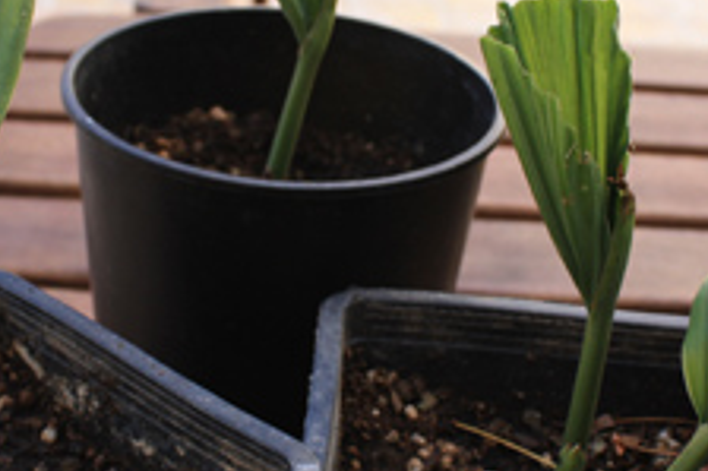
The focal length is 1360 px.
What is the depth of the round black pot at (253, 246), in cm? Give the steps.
Opposite edges: (73, 131), (501, 131)
Physical span ≈ 20.6 cm
Span in pixels = 501 − 73 = 428 px
Depth = focal length × physical span ÷ span in pixels = 1360 × 20.6 ÷ 428 = 65.5 cm
